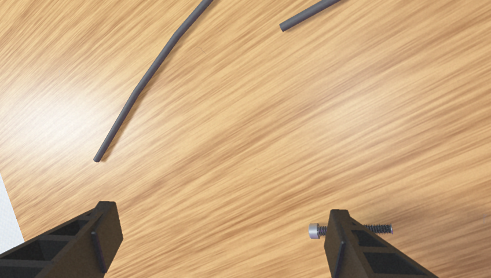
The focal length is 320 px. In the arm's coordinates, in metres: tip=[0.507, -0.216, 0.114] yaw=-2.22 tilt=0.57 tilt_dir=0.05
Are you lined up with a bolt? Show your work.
Bolt: pixel (322, 230)
Going straight down, the gripper lands at: (263, 199)
Gap right in the picture: about 0.033 m
Gap up in the picture: about -0.010 m
Picture right, in the arm's axes = (cos(yaw), sin(yaw)) = (cos(-2.22), sin(-2.22)) = (-0.605, -0.797)
Picture up, in the arm's axes = (-sin(yaw), cos(yaw)) = (0.797, -0.605)
Move = gap right * picture right + gap up * picture up = 0.033 * (-0.605, -0.797) + (-0.010) * (0.797, -0.605) = (-0.028, -0.020) m
Target = tip + move = (0.507, -0.216) + (-0.028, -0.020) = (0.479, -0.236) m
Length of the move = sqrt((-0.028)^2 + (-0.020)^2) = 0.034 m
Lined up (within 0.02 m)? 0.034 >= 0.02, so no
